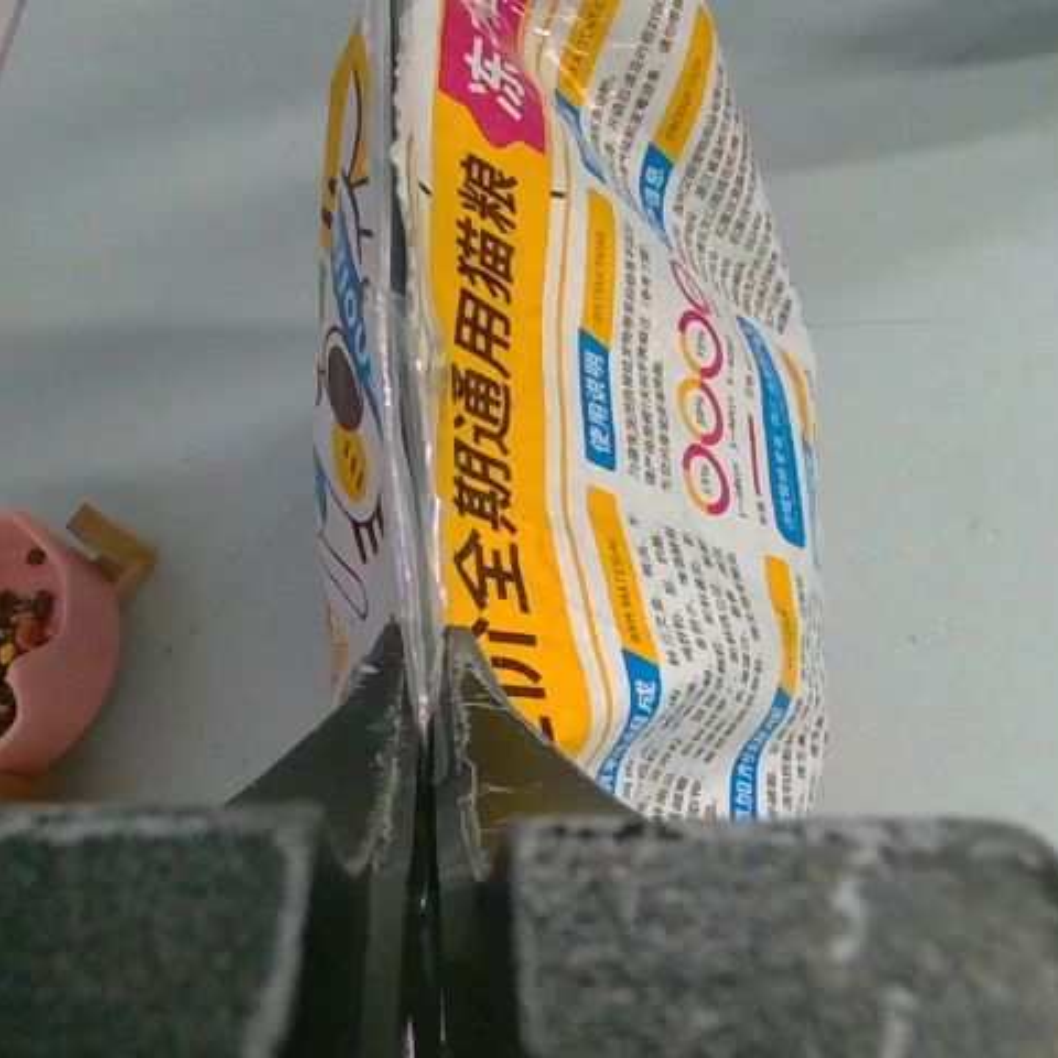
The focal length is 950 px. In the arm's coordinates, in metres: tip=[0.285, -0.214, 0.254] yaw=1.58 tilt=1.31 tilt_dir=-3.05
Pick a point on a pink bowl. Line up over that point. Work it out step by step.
Pink bowl: pixel (62, 671)
Spot straight below the gripper: (651, 832)
Error right in the picture ≈ -0.240 m
Error up in the picture ≈ 0.072 m
Picture right, in the arm's axes = (cos(yaw), sin(yaw)) = (cos(1.58), sin(1.58)) = (-0.009, 1.000)
Picture up, in the arm's axes = (-sin(yaw), cos(yaw)) = (-1.000, -0.009)
Move = error right × picture right + error up × picture up = -0.240 × (-0.009, 1.000) + 0.072 × (-1.000, -0.009) = (-0.070, -0.241) m
New position = tip + move = (0.285, -0.214) + (-0.070, -0.241) = (0.215, -0.455) m
Length of the move = √((-0.070)² + (-0.241)²) = 0.251 m
Lined up already (within 0.02 m)? 0.251 ≥ 0.02, so no
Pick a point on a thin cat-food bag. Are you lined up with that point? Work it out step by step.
Thin cat-food bag: pixel (576, 342)
Spot straight below the gripper: (651, 832)
Error right in the picture ≈ 0.020 m (as if seen from straight overhead; perspective puts the point's pixel left of the landing spot)
Error up in the picture ≈ 0.080 m
Picture right, in the arm's axes = (cos(yaw), sin(yaw)) = (cos(1.58), sin(1.58)) = (-0.009, 1.000)
Picture up, in the arm's axes = (-sin(yaw), cos(yaw)) = (-1.000, -0.009)
Move = error right × picture right + error up × picture up = 0.020 × (-0.009, 1.000) + 0.080 × (-1.000, -0.009) = (-0.080, 0.019) m
New position = tip + move = (0.285, -0.214) + (-0.080, 0.019) = (0.205, -0.195) m
Length of the move = √((-0.080)² + 0.019²) = 0.082 m
Lined up (within 0.02 m)? 0.082 ≥ 0.02, so no
